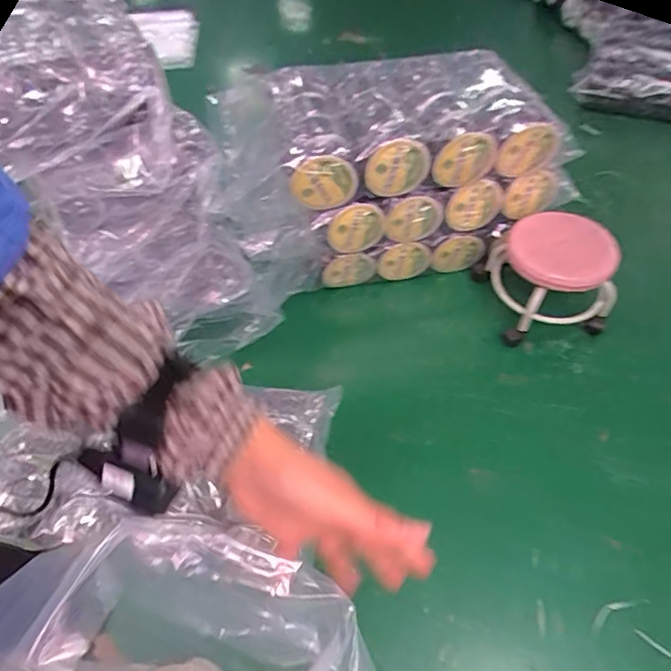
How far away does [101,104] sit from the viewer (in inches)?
42.02

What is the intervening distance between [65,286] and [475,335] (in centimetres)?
124.9

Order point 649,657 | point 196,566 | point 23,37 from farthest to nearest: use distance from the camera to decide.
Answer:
1. point 23,37
2. point 649,657
3. point 196,566

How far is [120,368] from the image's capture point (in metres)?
0.32

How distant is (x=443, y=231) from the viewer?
1410mm

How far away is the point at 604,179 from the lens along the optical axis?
5.575 ft

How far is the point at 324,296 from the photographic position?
1503mm

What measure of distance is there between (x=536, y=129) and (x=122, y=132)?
92.8cm

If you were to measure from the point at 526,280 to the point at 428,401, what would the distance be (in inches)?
15.60

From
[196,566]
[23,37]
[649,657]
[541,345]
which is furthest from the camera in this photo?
[541,345]

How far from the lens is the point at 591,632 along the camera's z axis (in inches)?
39.45

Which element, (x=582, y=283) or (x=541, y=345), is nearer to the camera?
(x=582, y=283)

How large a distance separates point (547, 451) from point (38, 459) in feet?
3.69

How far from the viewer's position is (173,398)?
0.33 metres

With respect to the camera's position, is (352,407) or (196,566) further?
(352,407)

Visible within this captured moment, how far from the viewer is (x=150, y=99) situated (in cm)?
107.2

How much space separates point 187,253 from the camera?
1262 mm

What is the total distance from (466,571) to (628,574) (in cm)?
32.4

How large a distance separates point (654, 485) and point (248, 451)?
1.16m

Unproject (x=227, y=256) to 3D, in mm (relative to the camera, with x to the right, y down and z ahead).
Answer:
(-280, -206, 1343)

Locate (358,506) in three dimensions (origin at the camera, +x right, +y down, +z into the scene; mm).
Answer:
(15, 111, 336)

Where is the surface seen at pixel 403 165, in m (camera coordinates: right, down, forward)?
(0.156, -0.390, 1.190)

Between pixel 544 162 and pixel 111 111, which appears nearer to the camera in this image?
pixel 111 111
